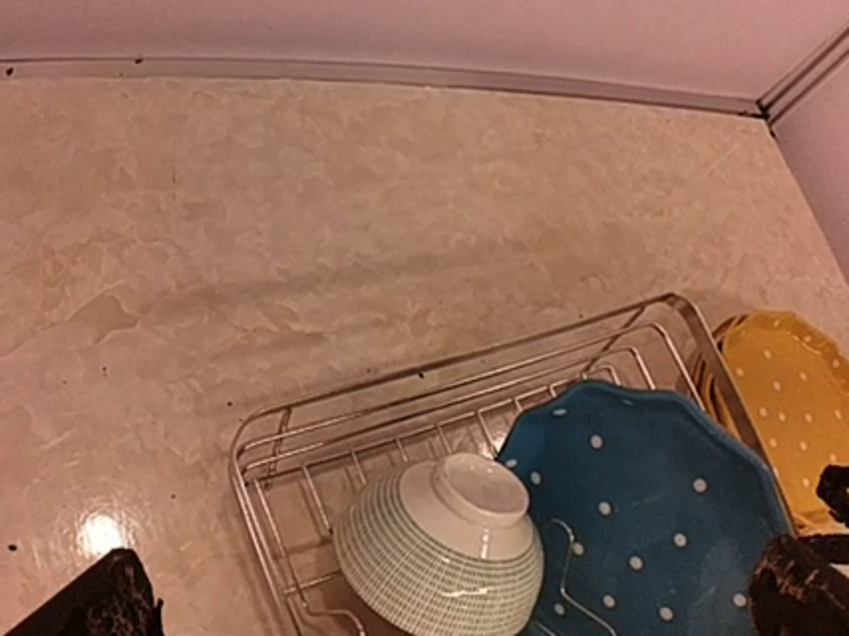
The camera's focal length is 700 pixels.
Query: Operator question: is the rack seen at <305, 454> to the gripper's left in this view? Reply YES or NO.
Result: YES
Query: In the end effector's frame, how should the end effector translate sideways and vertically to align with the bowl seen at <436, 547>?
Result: left: 3 mm; down: 163 mm
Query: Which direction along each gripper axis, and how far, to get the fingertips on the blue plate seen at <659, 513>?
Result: right: 105 mm; down: 168 mm; forward: 159 mm
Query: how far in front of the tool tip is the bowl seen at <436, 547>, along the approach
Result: 141 mm
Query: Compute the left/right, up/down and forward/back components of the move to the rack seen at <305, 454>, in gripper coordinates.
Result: left: 81 mm; down: 202 mm; forward: 243 mm
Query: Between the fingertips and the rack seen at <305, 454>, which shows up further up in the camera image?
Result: the rack seen at <305, 454>
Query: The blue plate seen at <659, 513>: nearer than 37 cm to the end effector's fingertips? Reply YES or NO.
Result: YES
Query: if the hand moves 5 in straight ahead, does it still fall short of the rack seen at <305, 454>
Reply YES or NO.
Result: YES
